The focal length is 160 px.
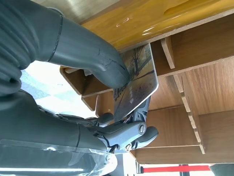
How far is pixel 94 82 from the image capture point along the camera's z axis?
0.650 ft

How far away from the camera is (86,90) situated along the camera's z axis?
0.649ft

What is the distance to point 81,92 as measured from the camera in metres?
0.20

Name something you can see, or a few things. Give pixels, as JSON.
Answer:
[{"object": "picture-printed card", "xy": [138, 86]}]

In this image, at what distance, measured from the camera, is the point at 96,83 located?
19.6 cm
